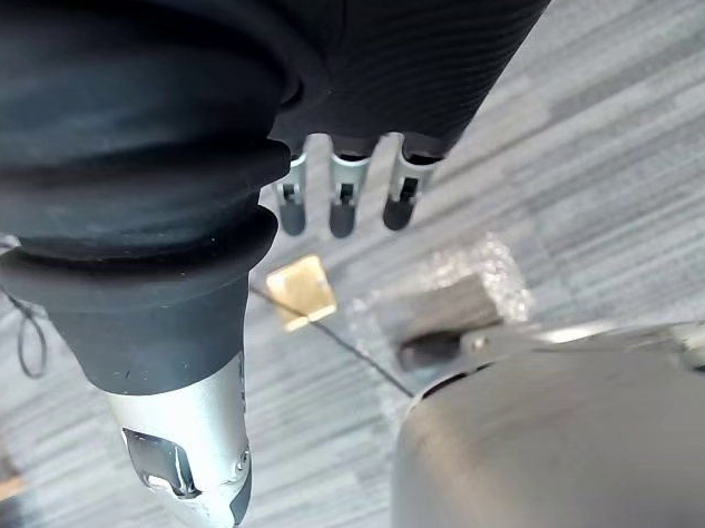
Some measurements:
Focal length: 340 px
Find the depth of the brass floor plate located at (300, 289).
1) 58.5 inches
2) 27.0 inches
2
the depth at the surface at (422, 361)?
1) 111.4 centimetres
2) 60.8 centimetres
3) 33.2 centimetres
2
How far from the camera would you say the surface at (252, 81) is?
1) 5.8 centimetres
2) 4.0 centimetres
2
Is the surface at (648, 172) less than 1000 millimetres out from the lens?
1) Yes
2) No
1
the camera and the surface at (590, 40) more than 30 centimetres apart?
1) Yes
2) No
1
